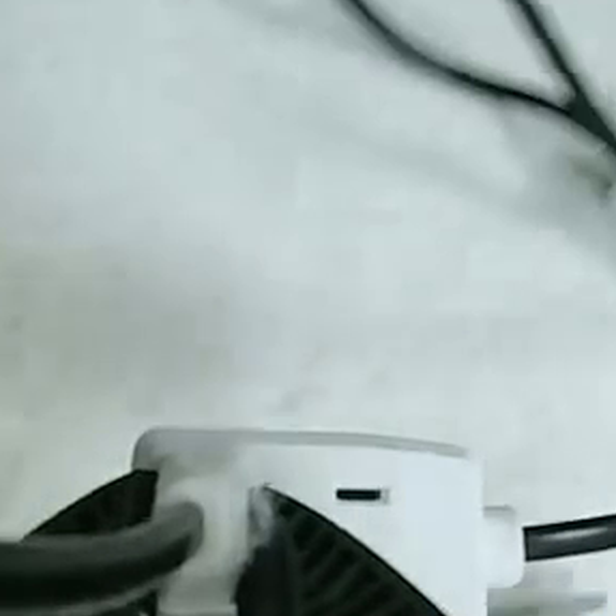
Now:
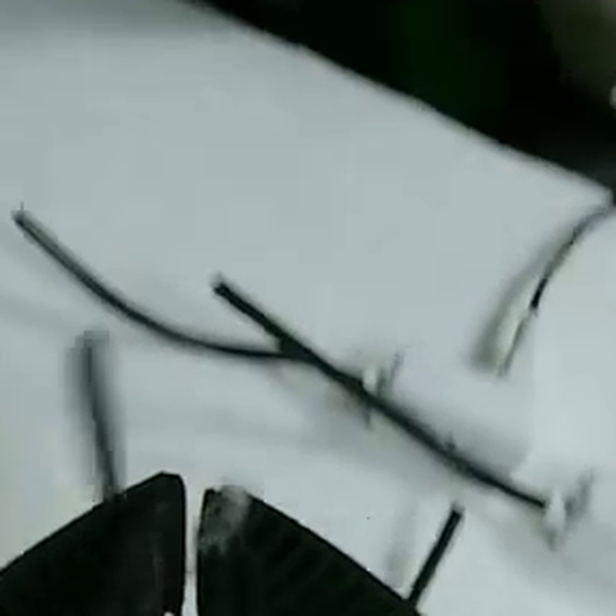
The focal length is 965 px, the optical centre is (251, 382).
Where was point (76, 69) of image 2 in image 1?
out of view
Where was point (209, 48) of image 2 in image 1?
out of view
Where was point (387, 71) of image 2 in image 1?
out of view
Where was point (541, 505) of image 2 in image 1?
out of view
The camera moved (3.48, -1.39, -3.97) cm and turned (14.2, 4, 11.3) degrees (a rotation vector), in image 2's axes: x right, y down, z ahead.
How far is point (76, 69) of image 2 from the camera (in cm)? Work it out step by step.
In image 1: out of view, so can't triangulate
Depth ≈ 40.1 cm
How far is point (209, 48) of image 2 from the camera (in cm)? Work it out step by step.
In image 1: out of view, so can't triangulate
Depth ≈ 41.7 cm
